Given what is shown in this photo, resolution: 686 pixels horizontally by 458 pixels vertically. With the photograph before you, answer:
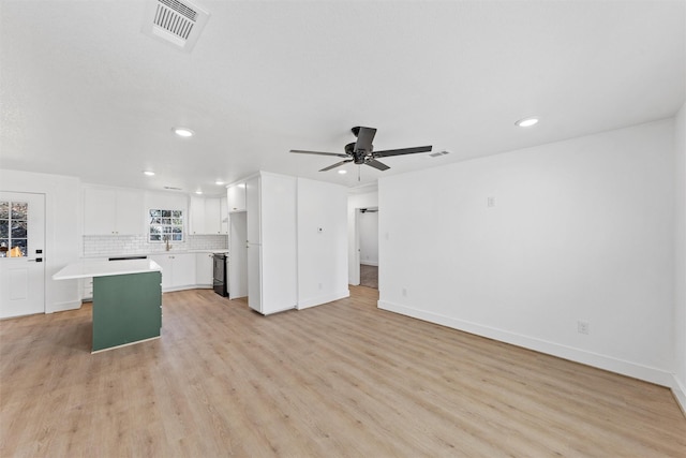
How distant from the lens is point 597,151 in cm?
279

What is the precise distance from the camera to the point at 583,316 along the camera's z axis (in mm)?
2875

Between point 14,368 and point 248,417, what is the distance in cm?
281

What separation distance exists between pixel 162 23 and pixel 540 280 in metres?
4.16

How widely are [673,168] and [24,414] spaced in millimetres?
6015

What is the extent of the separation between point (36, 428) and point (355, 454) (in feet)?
7.74

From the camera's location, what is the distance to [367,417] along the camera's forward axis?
6.68 feet

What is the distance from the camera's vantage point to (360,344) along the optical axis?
335 centimetres

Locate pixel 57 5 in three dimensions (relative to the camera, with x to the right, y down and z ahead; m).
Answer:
(-1.30, -1.02, 1.18)

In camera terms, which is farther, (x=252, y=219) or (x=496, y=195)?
(x=252, y=219)

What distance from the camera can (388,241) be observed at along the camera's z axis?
486 cm

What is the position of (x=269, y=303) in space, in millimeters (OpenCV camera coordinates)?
(-1284, 1293, 4512)

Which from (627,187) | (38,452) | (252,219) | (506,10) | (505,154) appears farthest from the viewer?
(252,219)

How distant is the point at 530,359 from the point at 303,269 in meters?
3.61

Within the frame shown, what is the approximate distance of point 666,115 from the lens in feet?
7.79

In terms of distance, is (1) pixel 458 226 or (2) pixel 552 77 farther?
(1) pixel 458 226

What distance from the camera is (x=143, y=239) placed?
6.17 meters

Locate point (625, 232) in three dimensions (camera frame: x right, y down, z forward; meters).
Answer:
(2.91, 0.03, 2.65)

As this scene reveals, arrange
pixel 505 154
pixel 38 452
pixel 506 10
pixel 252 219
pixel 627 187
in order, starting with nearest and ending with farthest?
pixel 506 10 → pixel 38 452 → pixel 627 187 → pixel 505 154 → pixel 252 219

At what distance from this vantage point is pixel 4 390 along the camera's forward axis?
233cm

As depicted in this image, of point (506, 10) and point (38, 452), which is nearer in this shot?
point (506, 10)

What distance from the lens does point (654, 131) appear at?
2506mm

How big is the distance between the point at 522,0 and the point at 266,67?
4.54 feet
